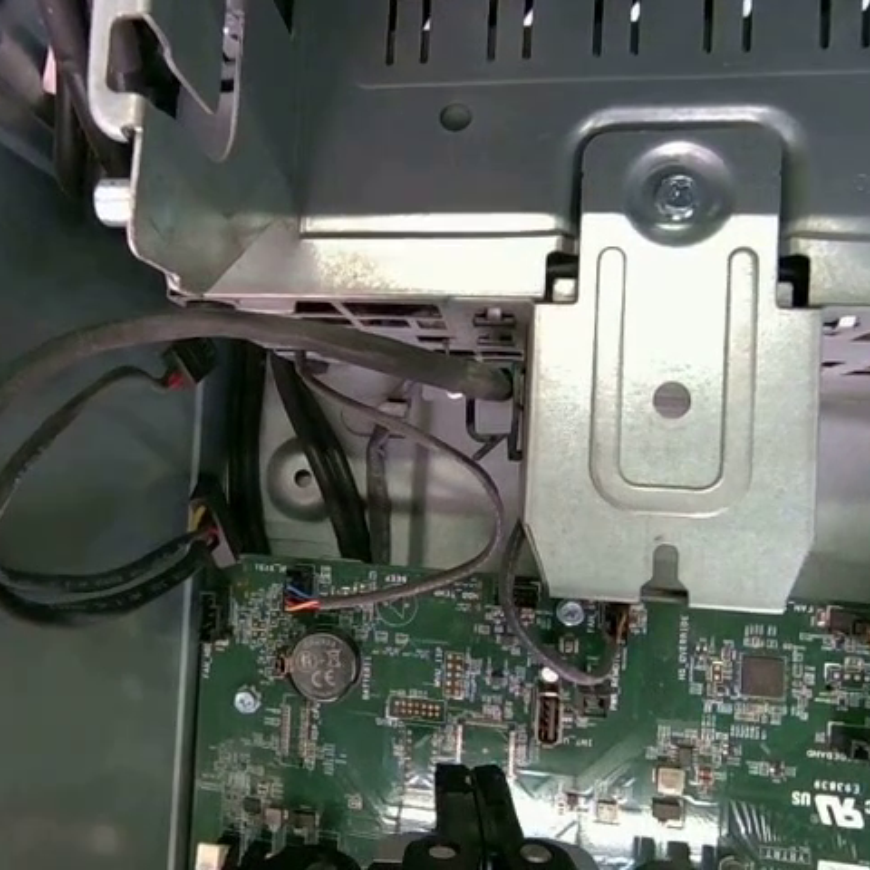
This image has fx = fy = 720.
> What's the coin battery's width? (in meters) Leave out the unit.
0.021
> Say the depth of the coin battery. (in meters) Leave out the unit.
0.213
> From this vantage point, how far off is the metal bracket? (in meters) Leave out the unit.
0.123
